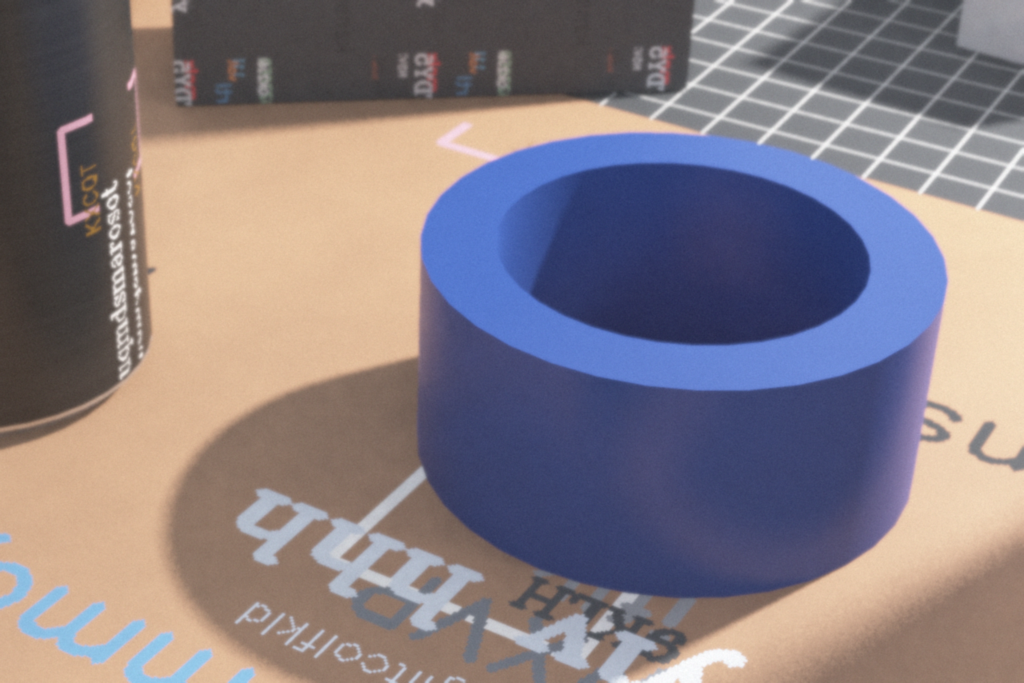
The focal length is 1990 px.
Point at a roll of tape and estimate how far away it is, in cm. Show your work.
Location: (670, 421)
Edge pixels: (418, 339), (928, 390)
Size in pixels = sqrt((928 - 418)^2 + (390 - 339)^2) = 513 px
Actual size: about 10.2 cm
Distance = focal length * actual size / size in pixels = 1990 * 10.2 / 513 = 39.6 cm
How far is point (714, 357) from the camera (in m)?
0.369
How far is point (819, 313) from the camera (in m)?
0.435
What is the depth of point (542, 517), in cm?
38.4
